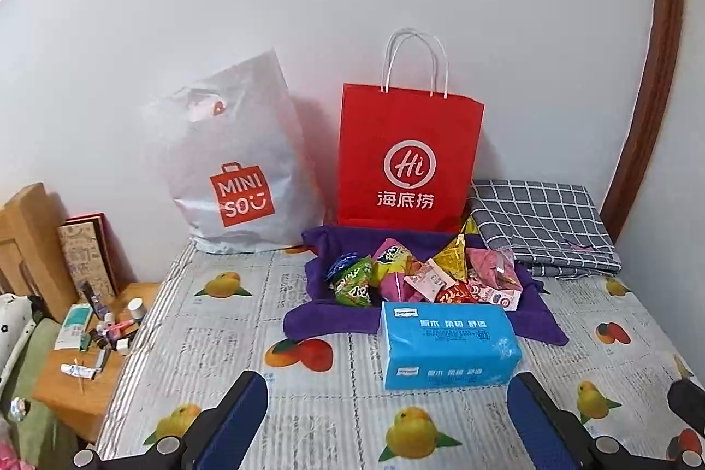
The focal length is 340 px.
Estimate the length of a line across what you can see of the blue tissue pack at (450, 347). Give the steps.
Actual size ≈ 9.9 cm
Opposite edges: (450, 304), (450, 387)
Size in pixels = 387 - 304 = 83 px
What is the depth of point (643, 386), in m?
0.380
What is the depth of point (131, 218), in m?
0.599
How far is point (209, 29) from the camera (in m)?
0.394
